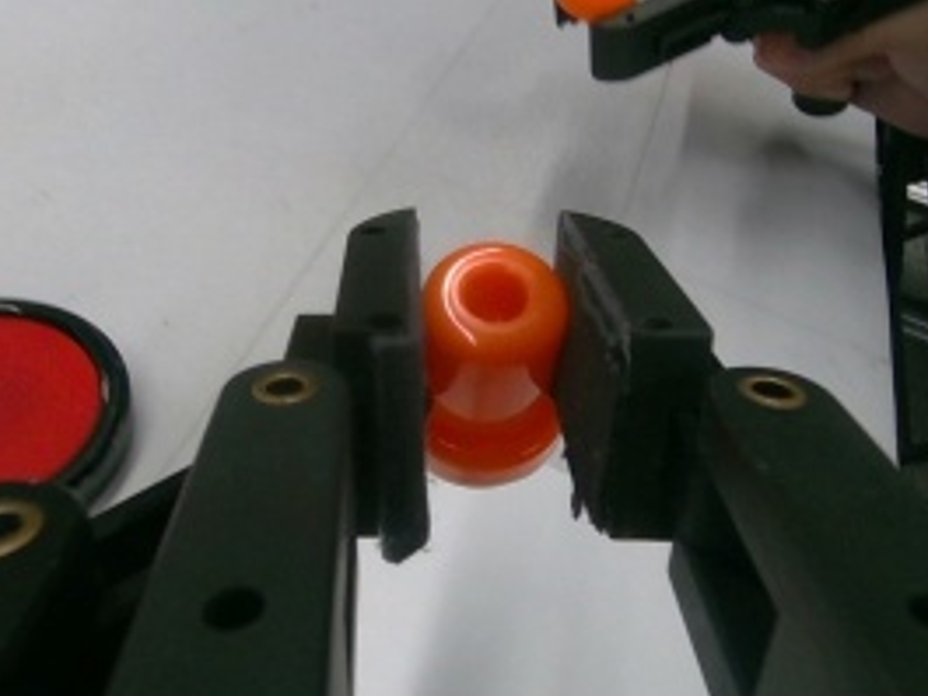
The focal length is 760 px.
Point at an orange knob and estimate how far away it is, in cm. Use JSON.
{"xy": [492, 288], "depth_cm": 9.5}
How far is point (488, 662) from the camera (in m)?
0.18
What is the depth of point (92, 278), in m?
0.23
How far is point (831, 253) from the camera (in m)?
0.31
